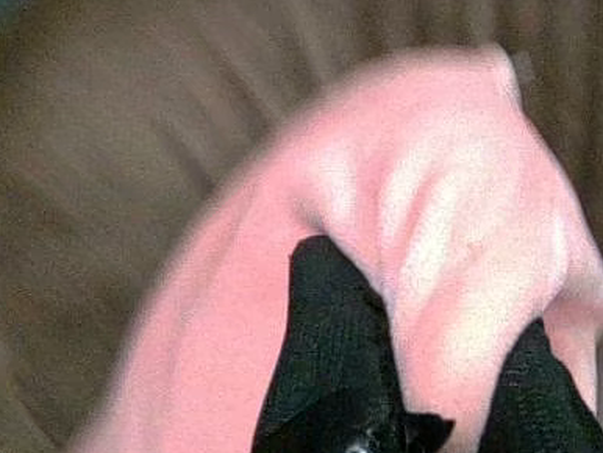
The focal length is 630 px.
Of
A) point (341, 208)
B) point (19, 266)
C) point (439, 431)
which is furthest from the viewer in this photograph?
point (19, 266)

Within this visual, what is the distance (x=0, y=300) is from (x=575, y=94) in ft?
1.178

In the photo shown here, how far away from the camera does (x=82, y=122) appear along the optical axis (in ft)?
1.202

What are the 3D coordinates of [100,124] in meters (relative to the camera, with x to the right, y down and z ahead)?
(-0.113, -0.058, 0.371)

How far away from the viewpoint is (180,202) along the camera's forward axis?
0.406m

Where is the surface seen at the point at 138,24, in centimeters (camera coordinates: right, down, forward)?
(-9.3, -11.7, 37.2)

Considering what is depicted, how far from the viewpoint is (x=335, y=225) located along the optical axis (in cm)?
8.4

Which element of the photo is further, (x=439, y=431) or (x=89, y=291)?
(x=89, y=291)

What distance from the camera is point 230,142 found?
1.343 ft

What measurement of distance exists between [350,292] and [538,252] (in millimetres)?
21

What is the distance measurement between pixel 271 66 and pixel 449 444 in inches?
14.32

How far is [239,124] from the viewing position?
0.407 metres

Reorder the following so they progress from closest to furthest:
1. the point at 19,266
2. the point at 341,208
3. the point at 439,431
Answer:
the point at 439,431 < the point at 341,208 < the point at 19,266

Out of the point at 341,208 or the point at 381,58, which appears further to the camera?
the point at 381,58

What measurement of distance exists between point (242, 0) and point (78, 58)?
0.333 ft

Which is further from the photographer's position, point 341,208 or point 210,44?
point 210,44

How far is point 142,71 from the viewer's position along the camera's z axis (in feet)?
1.237

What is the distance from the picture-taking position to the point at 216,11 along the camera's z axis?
38.5 centimetres

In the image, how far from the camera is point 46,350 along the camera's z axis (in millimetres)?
379

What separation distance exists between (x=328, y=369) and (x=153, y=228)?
35.0cm

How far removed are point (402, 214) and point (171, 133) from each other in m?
0.334

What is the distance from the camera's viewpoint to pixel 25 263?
0.360 meters

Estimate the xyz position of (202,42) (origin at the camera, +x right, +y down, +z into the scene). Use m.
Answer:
(-0.059, -0.111, 0.386)
